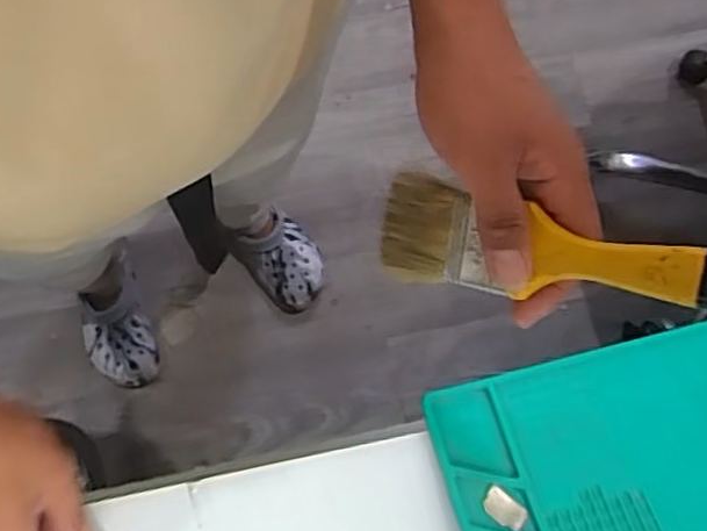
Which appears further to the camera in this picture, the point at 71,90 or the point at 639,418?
the point at 639,418

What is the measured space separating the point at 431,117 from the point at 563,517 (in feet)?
0.889

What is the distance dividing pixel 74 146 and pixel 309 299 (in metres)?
0.986

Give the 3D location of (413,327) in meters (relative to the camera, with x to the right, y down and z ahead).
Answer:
(0.101, 0.106, 1.387)

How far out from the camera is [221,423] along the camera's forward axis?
3.917 ft

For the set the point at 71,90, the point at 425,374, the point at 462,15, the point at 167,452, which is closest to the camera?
the point at 71,90

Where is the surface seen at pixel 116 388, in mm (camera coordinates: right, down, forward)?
(-391, 198, 1177)

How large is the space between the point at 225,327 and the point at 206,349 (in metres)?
0.055

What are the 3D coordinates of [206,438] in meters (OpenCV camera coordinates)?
(-0.241, 0.269, 1.175)

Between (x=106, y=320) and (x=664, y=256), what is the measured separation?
0.993 m

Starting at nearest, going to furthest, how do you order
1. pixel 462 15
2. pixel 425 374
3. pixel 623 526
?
pixel 462 15 → pixel 623 526 → pixel 425 374

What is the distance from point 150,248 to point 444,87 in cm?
98.2

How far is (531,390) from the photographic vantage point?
1.659 feet

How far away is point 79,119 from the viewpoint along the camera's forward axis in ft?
0.785

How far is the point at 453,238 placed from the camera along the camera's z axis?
38.6cm

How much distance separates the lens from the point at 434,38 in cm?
34.5

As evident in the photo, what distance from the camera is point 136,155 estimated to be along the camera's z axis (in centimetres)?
28.6

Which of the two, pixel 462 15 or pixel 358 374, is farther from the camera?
pixel 358 374

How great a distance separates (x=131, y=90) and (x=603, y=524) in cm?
39.5

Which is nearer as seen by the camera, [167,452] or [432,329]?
[167,452]

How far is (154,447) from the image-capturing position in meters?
1.155

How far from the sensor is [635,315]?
1.307 meters

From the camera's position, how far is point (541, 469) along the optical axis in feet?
1.621
